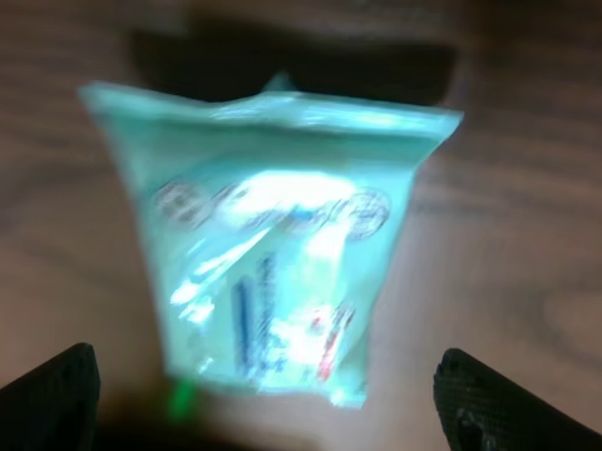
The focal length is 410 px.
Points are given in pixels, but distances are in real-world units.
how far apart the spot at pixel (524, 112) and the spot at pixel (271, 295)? Roughly 8.1cm.
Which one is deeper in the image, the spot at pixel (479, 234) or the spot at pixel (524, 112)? That would be the spot at pixel (479, 234).
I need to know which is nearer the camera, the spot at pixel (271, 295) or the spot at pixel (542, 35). Closer: the spot at pixel (542, 35)
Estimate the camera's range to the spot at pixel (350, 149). It's about 9.9cm away.
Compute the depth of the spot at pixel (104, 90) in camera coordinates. 11.1cm from the camera.
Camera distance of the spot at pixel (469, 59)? The camera is 9.9cm from the spot at pixel (469, 59).
